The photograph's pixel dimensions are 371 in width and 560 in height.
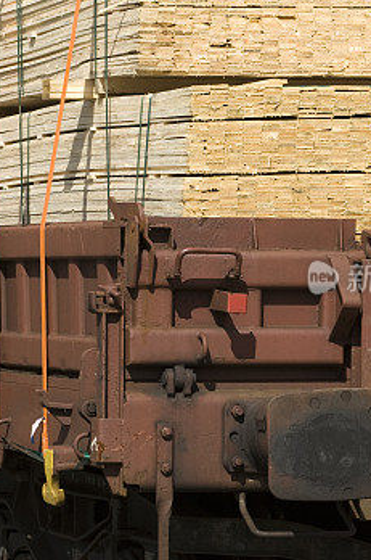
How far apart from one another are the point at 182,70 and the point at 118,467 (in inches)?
75.0

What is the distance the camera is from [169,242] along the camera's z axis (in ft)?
21.0

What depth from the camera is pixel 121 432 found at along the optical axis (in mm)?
6212

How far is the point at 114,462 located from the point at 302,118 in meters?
1.75

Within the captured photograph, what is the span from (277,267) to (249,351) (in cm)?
33

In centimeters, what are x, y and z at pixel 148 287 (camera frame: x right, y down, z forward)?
(-14, 3, 632)

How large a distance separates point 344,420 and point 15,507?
2354mm

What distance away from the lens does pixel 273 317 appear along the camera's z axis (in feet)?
21.2

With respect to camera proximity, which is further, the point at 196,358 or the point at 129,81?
the point at 129,81

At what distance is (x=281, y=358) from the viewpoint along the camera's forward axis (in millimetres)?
6409

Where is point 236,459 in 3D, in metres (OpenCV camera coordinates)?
(0.18, 0.64, 6.21)

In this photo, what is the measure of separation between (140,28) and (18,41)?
1.16 metres

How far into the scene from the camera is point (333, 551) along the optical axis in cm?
652

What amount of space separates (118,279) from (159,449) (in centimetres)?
68

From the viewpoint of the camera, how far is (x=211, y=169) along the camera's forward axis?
7.02 m

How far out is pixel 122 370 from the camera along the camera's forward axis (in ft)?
20.7

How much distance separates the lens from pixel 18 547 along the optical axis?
793cm

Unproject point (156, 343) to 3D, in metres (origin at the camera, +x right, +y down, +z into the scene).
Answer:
(-0.11, 0.23, 6.27)

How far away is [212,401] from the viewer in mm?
6253
